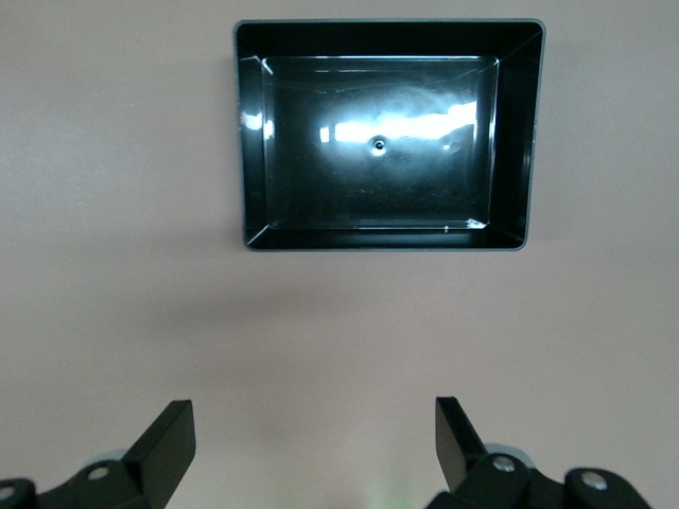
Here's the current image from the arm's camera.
- In its own camera frame, must the tool tip rise or drop to point straight at the glossy black plastic box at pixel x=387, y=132?
- Up in the wrist-cam view.
- tcp to the glossy black plastic box along the approach axis, how far
- That'd be 0.386 m.
- In which lateral direction, left or right, does the glossy black plastic box sit relative to the gripper?
- right
